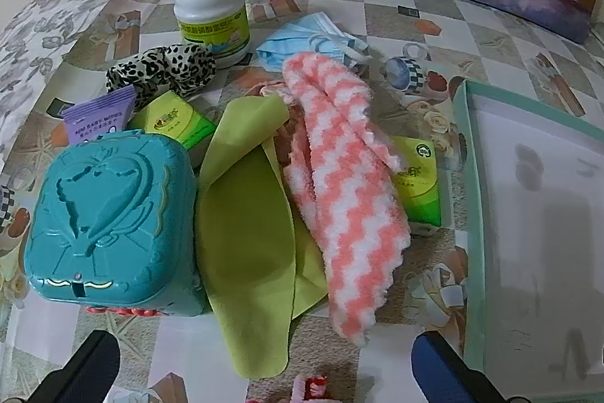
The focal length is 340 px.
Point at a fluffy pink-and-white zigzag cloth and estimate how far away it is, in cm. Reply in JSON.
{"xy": [339, 209], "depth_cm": 17.4}
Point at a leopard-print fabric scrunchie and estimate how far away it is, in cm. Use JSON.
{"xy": [162, 72], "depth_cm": 23.9}
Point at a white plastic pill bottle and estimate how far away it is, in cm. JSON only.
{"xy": [207, 10], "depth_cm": 22.4}
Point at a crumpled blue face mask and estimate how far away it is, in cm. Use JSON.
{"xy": [305, 43], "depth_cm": 24.9}
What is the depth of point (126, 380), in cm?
19.4
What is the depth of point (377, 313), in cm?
19.8
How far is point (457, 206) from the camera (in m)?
0.22
